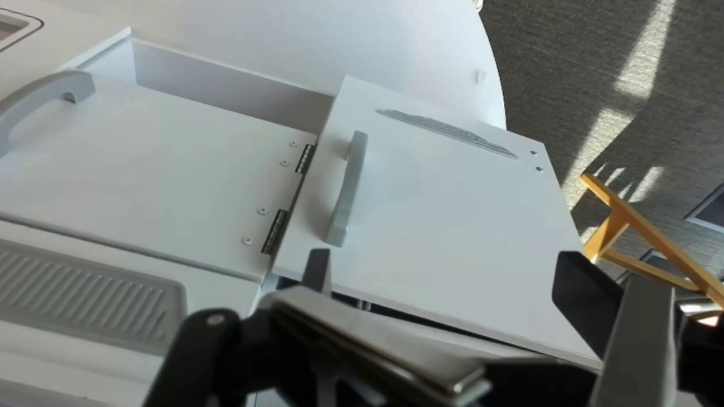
From where this photo was taken, how far away is the point at (605, 51)? Tell me briefly. Looks like 117.6 centimeters.
From where this photo was taken, how far away is the grey handle located at (347, 190)? Tell me briefly. Looks like 29.8 centimeters.
From where this photo was taken, how far away is the point at (704, 69)? Tell me briefly. Looks like 116.9 centimeters.
From where this photo was taken, how far away is the point at (217, 235)? Tell me briefly. Looks like 29.0 centimeters.
From where this photo was taken, how far away is the point at (599, 282)? Tell me briefly. Looks like 13.2 centimeters.
From where this photo was taken, how far away is the point at (692, 116)? Tell me briefly. Looks like 125.5 centimeters.
The point at (348, 344) and the point at (688, 246): which one is nearer to the camera? Tell me briefly. The point at (348, 344) is closer to the camera.
How far apart are the grey handle located at (347, 190) and the point at (688, 246) in real space, point to point? Tell me briefly. 175.7 centimeters
